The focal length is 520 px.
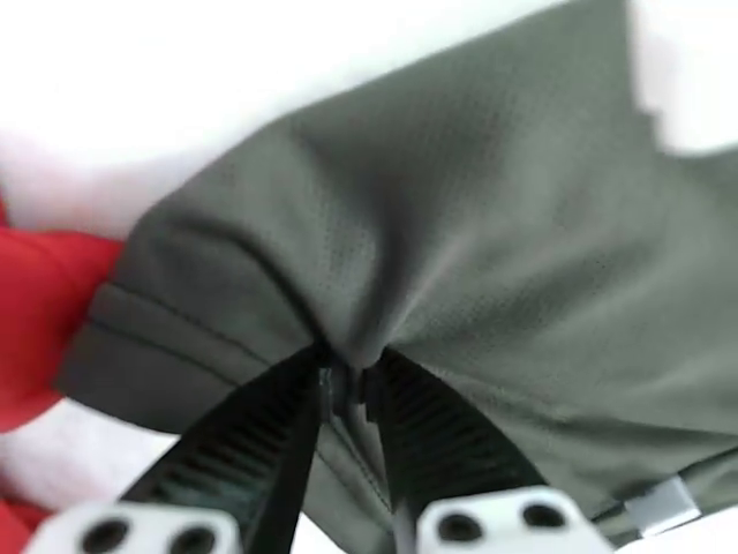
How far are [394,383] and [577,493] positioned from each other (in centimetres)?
8.6

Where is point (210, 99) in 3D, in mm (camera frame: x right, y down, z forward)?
(-31, -35, 102)

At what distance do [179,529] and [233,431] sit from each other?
0.080 ft

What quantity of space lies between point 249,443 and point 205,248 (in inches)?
1.73

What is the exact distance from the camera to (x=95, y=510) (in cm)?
7.4

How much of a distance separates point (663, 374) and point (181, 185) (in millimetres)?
126

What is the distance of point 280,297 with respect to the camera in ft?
0.393

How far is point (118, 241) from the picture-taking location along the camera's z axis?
0.382 feet

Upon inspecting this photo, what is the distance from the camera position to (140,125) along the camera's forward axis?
104mm

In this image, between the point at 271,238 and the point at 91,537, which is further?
the point at 271,238

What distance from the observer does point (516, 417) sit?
0.144m

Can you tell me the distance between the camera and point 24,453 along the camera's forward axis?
0.130m

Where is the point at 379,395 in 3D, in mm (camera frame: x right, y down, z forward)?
(2, 25, 110)

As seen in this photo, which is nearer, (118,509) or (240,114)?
(118,509)

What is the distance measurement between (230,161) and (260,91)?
15 millimetres

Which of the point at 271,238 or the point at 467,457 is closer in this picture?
the point at 467,457

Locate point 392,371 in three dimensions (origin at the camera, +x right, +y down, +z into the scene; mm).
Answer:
(5, 21, 114)

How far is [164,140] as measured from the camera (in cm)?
10.6

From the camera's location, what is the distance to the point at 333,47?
0.327ft

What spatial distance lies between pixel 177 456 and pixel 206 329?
39mm

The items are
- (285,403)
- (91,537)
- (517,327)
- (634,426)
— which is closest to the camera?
(91,537)

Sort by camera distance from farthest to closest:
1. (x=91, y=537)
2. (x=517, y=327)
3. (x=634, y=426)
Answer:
(x=634, y=426), (x=517, y=327), (x=91, y=537)

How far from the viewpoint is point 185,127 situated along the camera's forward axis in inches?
4.13
